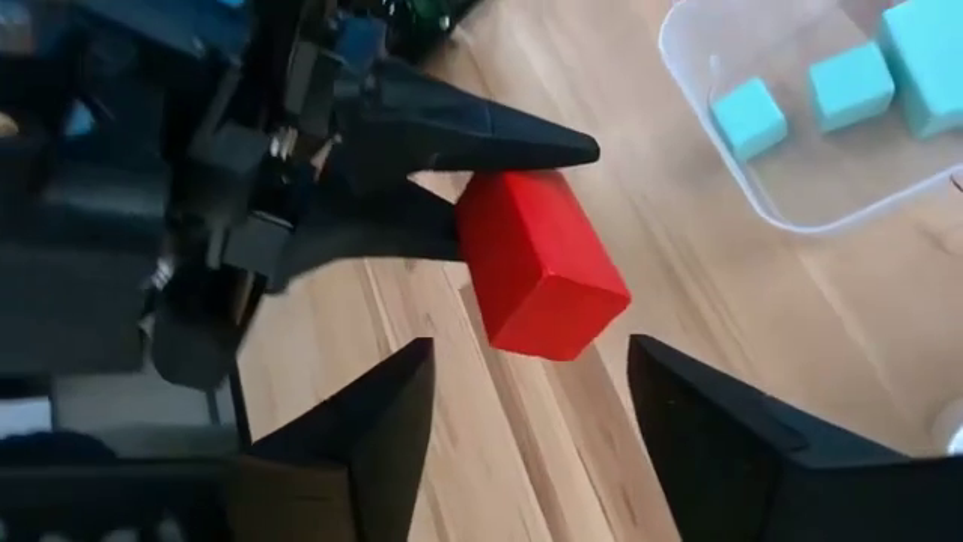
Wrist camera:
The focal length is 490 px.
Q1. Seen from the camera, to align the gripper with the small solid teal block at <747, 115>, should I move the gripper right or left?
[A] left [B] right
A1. B

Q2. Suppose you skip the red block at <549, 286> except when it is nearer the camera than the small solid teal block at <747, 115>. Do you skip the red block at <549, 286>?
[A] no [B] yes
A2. A

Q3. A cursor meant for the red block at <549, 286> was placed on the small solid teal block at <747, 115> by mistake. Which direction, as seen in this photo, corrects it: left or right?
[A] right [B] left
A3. B

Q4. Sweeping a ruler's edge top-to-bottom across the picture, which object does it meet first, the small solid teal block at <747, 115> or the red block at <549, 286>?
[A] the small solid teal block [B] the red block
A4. A

